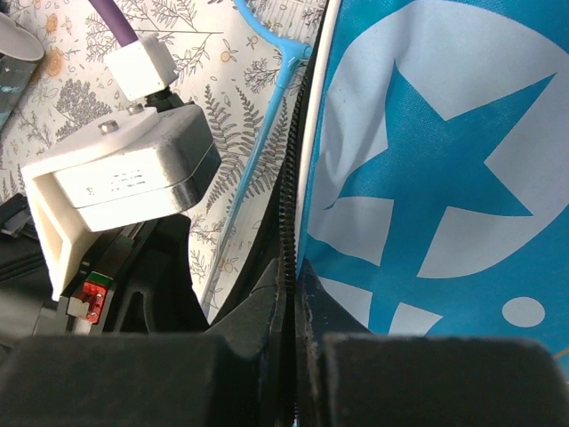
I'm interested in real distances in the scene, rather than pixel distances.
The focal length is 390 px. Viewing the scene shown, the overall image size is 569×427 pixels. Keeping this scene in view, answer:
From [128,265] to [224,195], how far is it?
0.16 m

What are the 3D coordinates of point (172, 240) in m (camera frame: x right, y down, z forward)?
(-0.051, 0.012, 0.175)

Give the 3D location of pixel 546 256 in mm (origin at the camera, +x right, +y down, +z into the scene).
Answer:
(140, 23, 200)

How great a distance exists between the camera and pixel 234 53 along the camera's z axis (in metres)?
0.29

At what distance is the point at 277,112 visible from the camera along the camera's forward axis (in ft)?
0.91

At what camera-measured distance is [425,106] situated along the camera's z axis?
8.34 inches

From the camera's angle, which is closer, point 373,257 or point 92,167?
point 92,167

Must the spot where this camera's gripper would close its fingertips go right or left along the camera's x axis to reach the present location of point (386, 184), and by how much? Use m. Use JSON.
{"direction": "right", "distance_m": 0.057}

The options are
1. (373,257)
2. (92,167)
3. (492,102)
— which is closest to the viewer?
(92,167)

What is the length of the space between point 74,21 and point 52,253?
34.9 centimetres

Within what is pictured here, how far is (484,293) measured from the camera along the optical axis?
0.22m

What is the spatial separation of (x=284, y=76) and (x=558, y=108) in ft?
0.54

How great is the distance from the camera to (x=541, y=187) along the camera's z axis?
7.80 inches

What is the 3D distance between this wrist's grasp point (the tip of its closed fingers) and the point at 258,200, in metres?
0.15

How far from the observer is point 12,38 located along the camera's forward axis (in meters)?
0.39

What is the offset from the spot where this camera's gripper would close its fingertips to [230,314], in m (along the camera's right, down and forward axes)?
(-0.016, 0.004, -0.058)

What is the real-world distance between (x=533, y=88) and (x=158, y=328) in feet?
0.70

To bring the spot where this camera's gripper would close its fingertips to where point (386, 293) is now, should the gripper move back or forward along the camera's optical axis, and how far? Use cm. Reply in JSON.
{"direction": "forward", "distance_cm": 9.0}

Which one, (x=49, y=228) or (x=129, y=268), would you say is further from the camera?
(x=129, y=268)

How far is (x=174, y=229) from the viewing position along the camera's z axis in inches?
6.95

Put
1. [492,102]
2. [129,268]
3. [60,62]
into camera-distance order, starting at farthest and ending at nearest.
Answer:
[60,62]
[492,102]
[129,268]

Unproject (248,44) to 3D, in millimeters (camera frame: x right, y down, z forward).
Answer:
(-27, -125, 287)

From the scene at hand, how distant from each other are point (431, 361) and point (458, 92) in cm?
20.7

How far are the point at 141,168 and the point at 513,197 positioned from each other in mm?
189

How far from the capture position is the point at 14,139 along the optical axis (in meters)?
0.45

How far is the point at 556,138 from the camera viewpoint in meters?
0.19

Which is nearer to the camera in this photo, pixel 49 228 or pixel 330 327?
pixel 330 327
